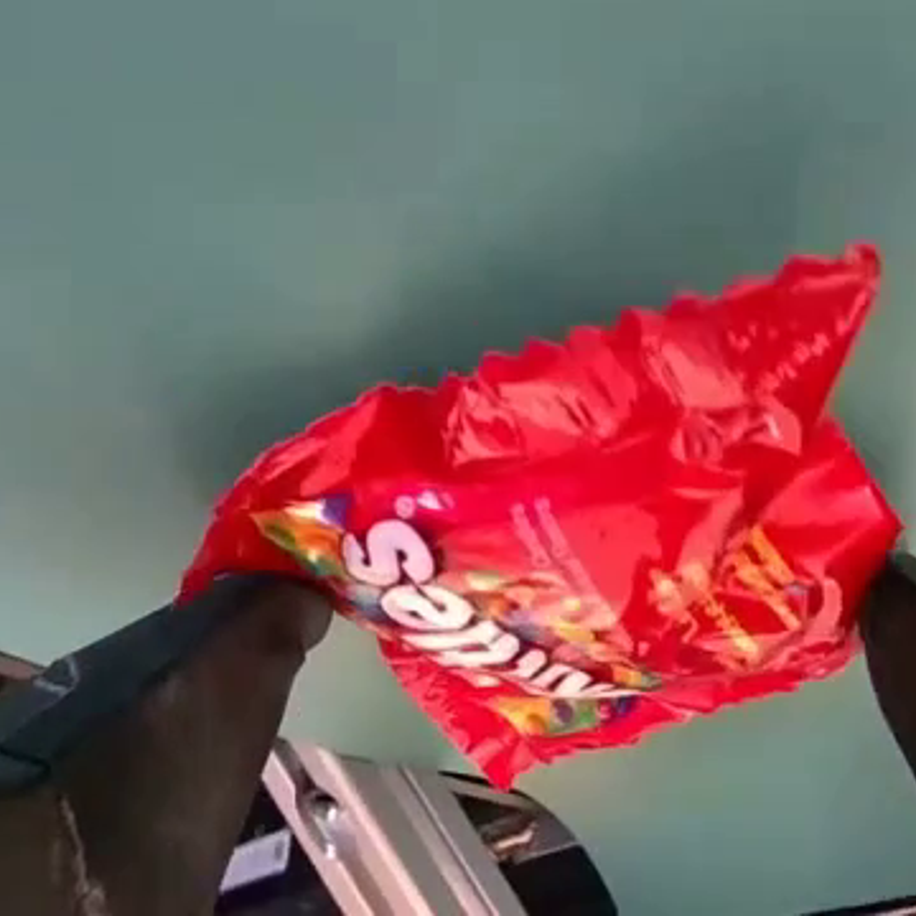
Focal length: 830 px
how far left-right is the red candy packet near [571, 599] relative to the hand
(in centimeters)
Left 0.5cm

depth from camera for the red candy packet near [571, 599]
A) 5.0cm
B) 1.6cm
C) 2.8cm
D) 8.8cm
D)

